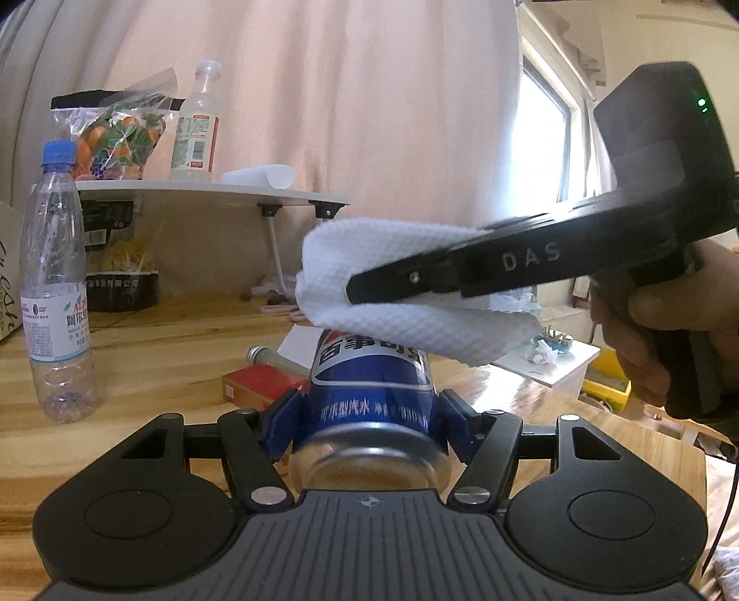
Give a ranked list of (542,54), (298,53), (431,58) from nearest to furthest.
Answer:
(298,53), (431,58), (542,54)

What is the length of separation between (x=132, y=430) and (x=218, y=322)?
0.313 meters

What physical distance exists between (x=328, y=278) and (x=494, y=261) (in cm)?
8.2

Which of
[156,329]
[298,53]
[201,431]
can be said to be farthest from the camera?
[298,53]

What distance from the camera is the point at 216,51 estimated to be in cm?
52.8

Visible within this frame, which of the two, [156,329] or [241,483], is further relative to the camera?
[156,329]

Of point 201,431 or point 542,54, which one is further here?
point 542,54

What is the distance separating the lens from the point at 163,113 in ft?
1.173

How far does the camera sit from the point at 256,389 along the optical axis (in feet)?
0.896

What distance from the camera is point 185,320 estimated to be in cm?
50.3

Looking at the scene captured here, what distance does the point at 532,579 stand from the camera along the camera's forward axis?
1.40 inches

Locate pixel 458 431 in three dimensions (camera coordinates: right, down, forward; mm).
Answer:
(30, 40, 110)

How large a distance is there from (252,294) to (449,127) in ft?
2.591

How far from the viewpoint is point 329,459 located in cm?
10.1

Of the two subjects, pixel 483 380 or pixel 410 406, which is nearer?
pixel 410 406

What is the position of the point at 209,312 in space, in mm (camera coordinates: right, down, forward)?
(-280, -2, 565)

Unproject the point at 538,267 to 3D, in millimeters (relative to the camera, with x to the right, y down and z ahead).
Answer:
(55, -15, 103)

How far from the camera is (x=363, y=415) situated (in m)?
0.107

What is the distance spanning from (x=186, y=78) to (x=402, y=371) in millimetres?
731

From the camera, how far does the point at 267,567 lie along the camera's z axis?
0.128ft

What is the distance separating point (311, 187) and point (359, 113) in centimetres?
25.1

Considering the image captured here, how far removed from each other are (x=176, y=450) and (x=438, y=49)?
1.243 metres

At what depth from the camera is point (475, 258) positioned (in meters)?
0.114
